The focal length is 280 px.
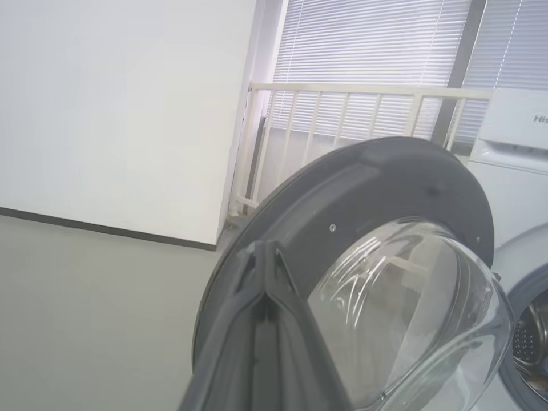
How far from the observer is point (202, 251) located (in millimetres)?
1474

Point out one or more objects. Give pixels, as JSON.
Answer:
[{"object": "white railing", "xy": [342, 115]}]

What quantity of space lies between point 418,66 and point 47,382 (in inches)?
58.13

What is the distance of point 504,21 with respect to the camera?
855 mm

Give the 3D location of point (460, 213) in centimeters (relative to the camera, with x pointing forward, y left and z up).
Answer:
(33.0, -22.4, -0.9)

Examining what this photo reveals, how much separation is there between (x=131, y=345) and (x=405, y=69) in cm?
133.0

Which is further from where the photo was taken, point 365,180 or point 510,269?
point 510,269

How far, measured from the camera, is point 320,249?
0.21m

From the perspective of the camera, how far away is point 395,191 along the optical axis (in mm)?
245

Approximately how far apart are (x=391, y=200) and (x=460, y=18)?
1.09 metres

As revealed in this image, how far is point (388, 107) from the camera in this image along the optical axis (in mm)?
1081

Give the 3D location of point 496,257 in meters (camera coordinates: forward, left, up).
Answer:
(0.452, -0.367, -0.087)

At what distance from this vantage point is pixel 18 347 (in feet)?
2.25

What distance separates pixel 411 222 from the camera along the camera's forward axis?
269mm

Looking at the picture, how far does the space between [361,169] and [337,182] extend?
2.5cm

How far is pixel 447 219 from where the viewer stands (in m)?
0.32

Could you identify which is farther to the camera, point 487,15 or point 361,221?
point 487,15

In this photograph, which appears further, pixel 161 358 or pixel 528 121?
pixel 161 358
